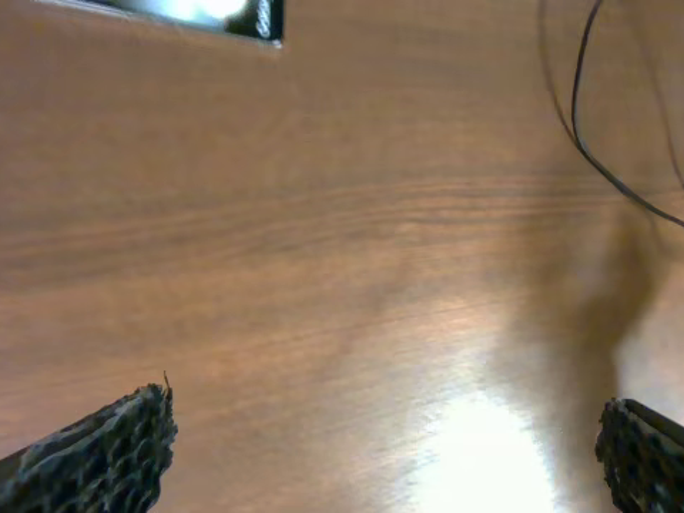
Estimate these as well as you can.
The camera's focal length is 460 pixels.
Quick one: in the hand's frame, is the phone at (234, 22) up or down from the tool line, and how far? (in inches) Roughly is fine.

3 inches up

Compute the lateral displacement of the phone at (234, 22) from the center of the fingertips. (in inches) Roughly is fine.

5 inches to the left

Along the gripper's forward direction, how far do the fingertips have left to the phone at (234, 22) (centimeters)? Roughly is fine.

29 centimeters

